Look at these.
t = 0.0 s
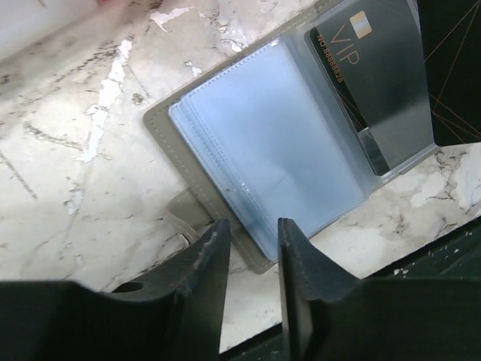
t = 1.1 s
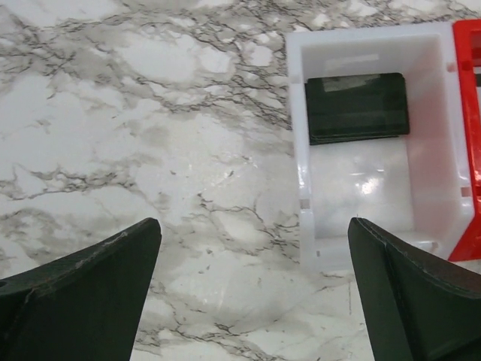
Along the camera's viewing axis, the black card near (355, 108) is 28.4 centimetres out.
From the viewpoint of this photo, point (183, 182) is 31.3 centimetres away.
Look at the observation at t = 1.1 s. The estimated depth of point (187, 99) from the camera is 32.0 centimetres.
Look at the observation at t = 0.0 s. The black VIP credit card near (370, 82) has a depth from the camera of 16.2 centimetres.
